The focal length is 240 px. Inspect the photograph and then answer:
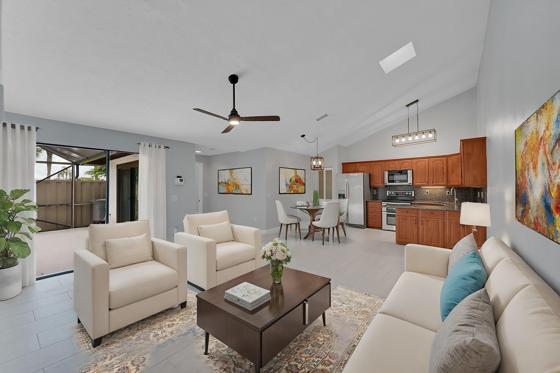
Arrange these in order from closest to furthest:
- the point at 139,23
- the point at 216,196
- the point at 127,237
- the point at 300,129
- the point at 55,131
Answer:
the point at 139,23, the point at 127,237, the point at 55,131, the point at 300,129, the point at 216,196

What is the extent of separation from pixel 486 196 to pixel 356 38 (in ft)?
13.6

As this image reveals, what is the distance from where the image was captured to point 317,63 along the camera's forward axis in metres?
3.12

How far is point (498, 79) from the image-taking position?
2.35 m

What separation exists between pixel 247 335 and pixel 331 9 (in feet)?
9.43

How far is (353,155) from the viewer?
7641mm

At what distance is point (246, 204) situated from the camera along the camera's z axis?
665cm

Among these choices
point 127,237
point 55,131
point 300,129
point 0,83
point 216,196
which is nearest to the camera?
point 0,83

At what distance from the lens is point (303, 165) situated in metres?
7.66

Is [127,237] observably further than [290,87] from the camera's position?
No

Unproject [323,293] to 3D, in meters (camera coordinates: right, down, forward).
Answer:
(0.37, 0.92, 2.04)

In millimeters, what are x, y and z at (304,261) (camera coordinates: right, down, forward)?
(408, 1229, 3895)

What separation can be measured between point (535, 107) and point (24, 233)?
4664 mm

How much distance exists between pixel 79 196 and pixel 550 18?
5145 millimetres

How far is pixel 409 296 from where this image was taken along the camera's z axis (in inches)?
70.7

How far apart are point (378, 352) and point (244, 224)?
564cm

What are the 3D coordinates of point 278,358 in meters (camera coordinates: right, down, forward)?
(-0.01, 1.24, 1.72)

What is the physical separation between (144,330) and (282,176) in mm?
5118

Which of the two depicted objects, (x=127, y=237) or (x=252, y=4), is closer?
(x=252, y=4)

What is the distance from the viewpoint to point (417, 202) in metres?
6.36

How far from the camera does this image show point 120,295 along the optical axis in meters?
1.94

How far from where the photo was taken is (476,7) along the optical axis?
276 centimetres

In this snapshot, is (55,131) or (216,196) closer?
(55,131)
